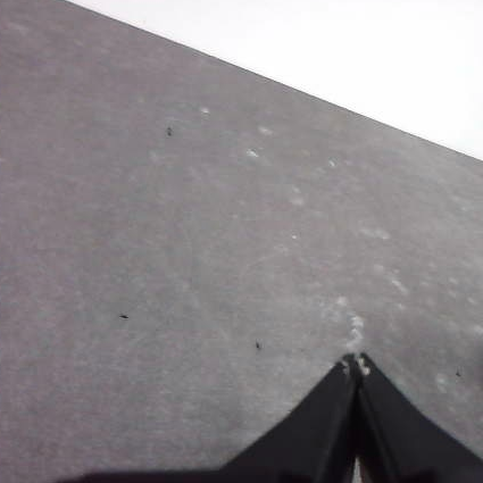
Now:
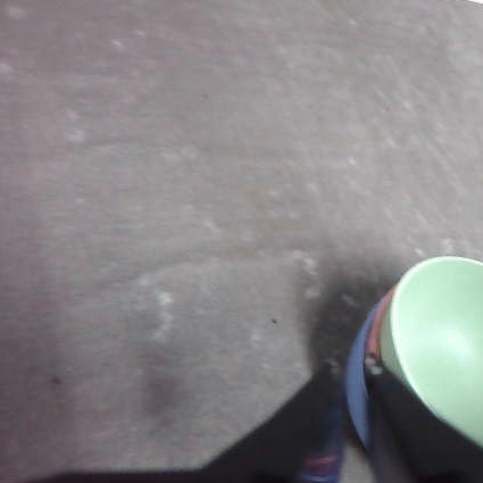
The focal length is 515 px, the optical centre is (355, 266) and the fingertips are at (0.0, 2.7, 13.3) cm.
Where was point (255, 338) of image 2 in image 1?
[440, 381]
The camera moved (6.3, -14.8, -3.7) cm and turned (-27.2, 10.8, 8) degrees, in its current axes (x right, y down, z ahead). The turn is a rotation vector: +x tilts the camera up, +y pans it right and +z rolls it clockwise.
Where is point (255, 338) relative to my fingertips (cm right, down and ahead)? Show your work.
Same point in image 1: (440, 381)
Lens distortion: small
With the camera's turn undone = (440, 381) rotated by (27.2, -10.8, -8) degrees = (339, 126)
Disparity in y = 126 - 338 = -212 px
Pixels from centre = 126 - 266 = -140 px
Depth = (focal length * move down - pixels from centre * move ahead) / disparity = (515 * (-14.8) - (-140) * (-3.7)) / (-212) = (-7622 - 518) / (-212) = -8140 / (-212) = 38.4 cm
Right of the camera = (x - centre x) * depth / focal length = (255 - 355) * 38.4 / 515 = -7.5 cm
Down from the camera = (y - centre y) * depth / focal length = (338 - 266) * 38.4 / 515 = 5.4 cm
From the fingertips = (right, down, depth) - fingertips = (-7.5, 5.4, 38.4) - (0.0, 2.7, 13.3) = (-7.5, 2.7, 25.1) cm
Between the fingers? no
